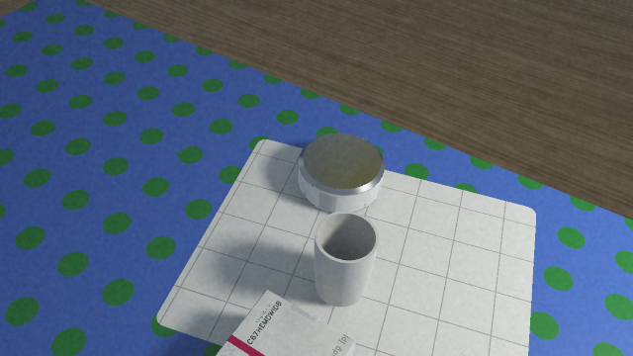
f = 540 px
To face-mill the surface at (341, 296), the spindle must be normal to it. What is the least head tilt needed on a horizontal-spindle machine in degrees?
4
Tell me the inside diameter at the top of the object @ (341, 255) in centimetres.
4.5
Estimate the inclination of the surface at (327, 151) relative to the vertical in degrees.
90
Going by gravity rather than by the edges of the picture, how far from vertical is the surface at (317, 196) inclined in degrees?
0
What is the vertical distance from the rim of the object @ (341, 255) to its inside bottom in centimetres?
7.0
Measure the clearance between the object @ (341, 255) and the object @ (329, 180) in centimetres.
5.3
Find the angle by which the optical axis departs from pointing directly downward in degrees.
43
